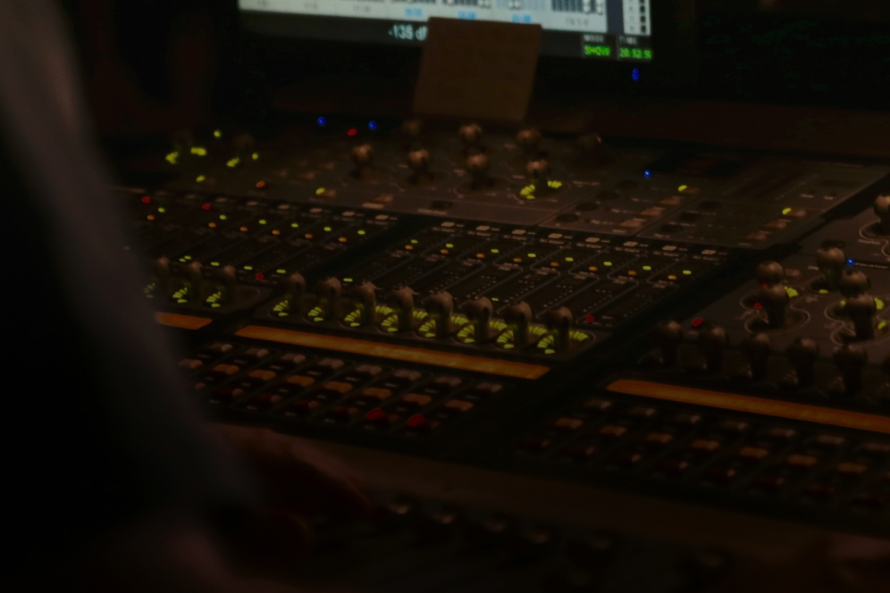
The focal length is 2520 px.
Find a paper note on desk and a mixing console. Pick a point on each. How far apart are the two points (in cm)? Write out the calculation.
Paper note on desk: pixel (477, 70), depth ≈ 158.7 cm
Mixing console: pixel (533, 184), depth ≈ 149.5 cm
Difference in the image plane ≈ 7.1 cm
Depth difference = 158.7 - 149.5 = 9.2 cm
Straight-line distance = √(difference in the image plane² + depth difference²) = √(7.1² + 9.2²) = 11.6 cm
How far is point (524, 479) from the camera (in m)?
1.158
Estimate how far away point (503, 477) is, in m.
1.162
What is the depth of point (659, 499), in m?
1.134
